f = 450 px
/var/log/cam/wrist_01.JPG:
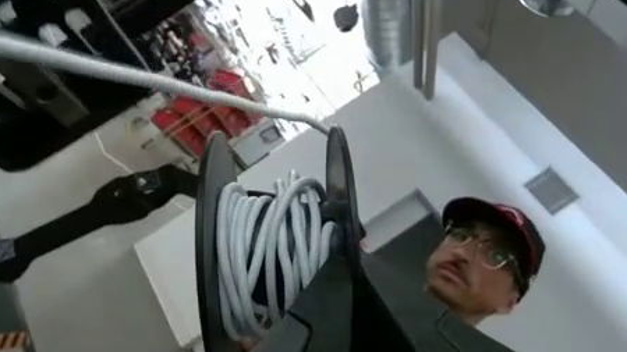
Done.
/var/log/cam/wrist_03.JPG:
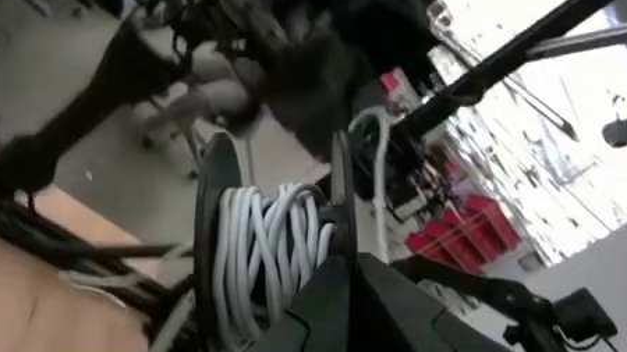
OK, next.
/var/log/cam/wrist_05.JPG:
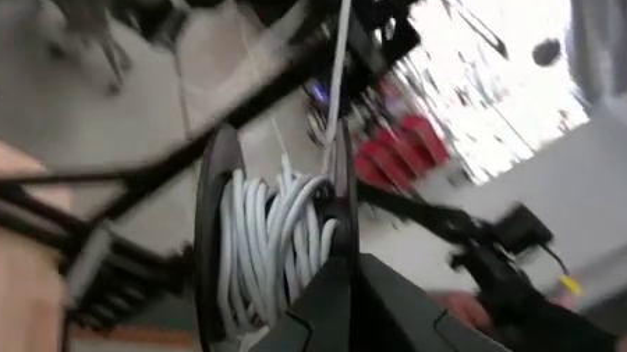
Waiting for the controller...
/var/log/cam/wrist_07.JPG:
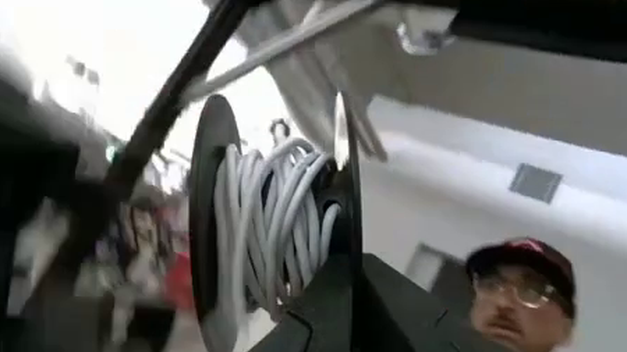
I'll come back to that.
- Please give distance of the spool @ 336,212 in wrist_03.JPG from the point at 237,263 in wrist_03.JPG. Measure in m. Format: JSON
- {"value_m": 0.03}
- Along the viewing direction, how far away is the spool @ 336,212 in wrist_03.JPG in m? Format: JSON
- {"value_m": 0.12}
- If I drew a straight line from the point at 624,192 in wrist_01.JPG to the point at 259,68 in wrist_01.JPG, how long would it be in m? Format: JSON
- {"value_m": 3.45}
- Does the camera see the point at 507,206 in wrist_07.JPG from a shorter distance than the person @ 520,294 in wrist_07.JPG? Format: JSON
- {"value": false}
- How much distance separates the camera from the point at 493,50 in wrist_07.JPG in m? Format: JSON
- {"value_m": 2.91}
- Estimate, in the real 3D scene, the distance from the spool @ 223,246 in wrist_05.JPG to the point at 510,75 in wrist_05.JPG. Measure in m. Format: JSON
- {"value_m": 4.26}
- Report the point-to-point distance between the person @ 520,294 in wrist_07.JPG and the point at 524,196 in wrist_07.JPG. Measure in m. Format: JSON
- {"value_m": 2.86}
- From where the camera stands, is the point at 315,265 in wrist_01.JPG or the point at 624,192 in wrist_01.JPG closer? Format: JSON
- {"value": "point at 315,265 in wrist_01.JPG"}
